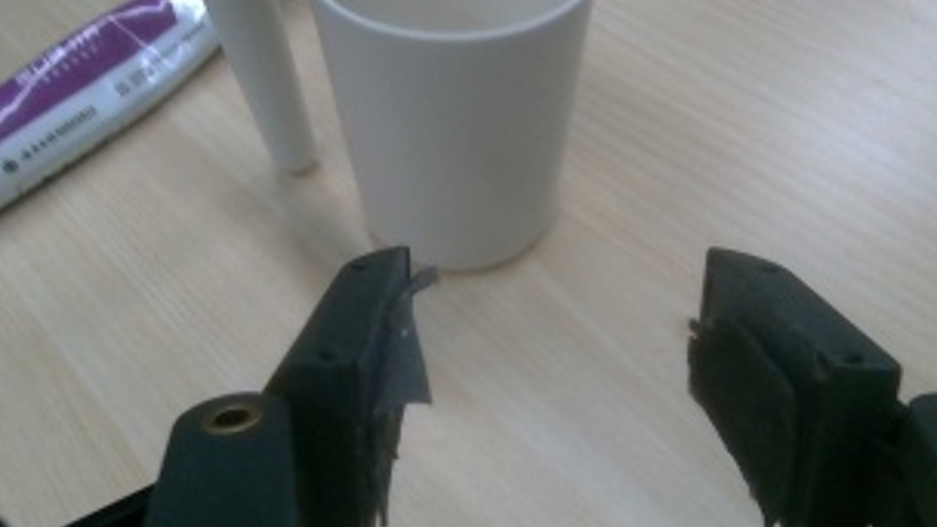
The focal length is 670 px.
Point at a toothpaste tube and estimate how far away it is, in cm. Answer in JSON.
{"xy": [112, 69], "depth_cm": 25.6}
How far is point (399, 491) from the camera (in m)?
0.19
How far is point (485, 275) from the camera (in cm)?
23.0
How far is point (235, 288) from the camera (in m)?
0.23
